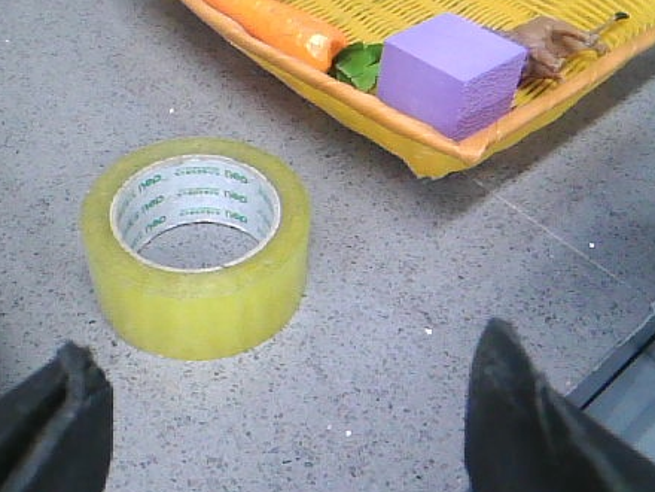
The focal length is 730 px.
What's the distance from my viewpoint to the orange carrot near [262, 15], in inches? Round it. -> 19in
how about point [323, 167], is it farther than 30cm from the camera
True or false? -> true
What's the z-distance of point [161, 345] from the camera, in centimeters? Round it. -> 34cm
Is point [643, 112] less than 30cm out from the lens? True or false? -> false
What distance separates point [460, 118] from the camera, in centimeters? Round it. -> 41cm
